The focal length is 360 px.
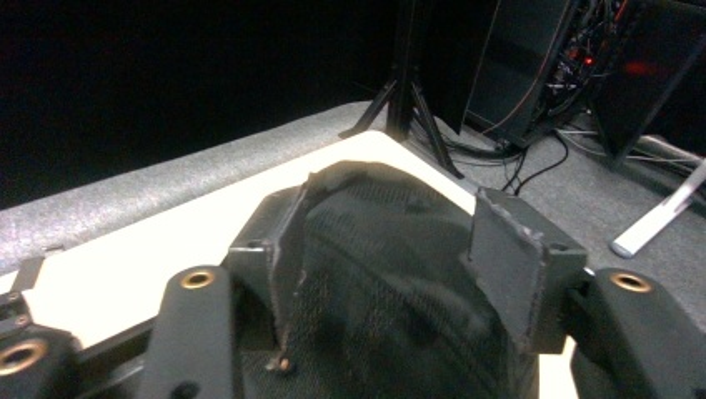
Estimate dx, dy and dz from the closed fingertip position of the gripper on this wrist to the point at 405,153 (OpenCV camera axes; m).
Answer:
(0.079, -0.082, 0.489)

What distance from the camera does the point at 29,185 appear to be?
95.4 centimetres

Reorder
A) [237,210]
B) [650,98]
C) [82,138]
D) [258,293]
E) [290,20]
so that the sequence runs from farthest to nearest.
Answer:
[650,98] > [290,20] > [82,138] > [237,210] > [258,293]

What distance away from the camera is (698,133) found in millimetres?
1576

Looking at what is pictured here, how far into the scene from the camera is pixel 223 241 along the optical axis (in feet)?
1.469

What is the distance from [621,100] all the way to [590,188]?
38.0 cm

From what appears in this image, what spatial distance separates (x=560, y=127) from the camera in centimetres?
183.8

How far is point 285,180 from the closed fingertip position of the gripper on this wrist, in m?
0.440

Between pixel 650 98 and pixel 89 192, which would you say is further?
pixel 650 98

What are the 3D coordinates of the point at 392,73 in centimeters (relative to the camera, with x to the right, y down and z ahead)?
(16.1, -50.7, 146.2)

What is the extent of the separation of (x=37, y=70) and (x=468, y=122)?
5.090ft

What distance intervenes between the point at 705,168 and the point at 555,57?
25.65 inches

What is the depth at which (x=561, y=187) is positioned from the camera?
1.507m

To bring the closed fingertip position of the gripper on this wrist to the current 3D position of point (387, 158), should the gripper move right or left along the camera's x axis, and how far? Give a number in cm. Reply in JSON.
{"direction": "right", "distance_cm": 4.8}

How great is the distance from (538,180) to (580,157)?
328 millimetres

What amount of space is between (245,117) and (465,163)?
949 millimetres

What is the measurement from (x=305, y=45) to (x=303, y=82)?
0.125 meters

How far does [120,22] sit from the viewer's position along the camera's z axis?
0.859m

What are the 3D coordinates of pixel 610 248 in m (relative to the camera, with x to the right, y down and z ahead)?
(0.909, 0.174, 1.266)

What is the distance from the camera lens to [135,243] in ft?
1.437

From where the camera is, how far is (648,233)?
1278mm

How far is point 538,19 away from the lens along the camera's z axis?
1.211 m

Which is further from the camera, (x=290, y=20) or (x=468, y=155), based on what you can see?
(x=468, y=155)

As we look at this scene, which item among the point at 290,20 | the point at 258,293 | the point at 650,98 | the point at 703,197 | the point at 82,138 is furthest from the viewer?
the point at 703,197

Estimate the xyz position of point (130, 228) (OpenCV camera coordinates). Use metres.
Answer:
(-0.279, 0.037, 0.454)

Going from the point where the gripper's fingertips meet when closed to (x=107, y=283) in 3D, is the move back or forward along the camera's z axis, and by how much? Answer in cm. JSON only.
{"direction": "forward", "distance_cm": 28.4}

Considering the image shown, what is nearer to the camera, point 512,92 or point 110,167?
point 110,167
